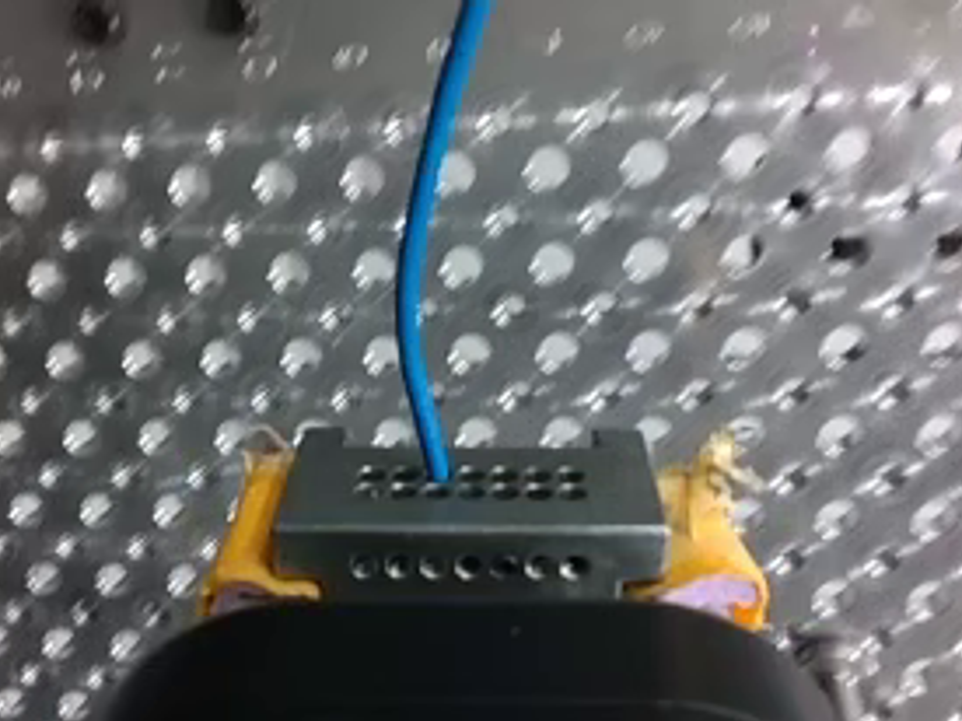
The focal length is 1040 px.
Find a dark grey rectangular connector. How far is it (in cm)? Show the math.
Position in the image: (543, 519)
Edge pixels: (281, 514), (662, 514)
Size in pixels = 662 - 281 = 381 px
Actual size ≈ 4.3 cm
Distance = focal length × actual size / size in pixels = 1040 × 4.3 / 381 = 11.7 cm
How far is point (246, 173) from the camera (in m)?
0.23
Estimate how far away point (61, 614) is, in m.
0.28
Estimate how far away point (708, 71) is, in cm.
20.8
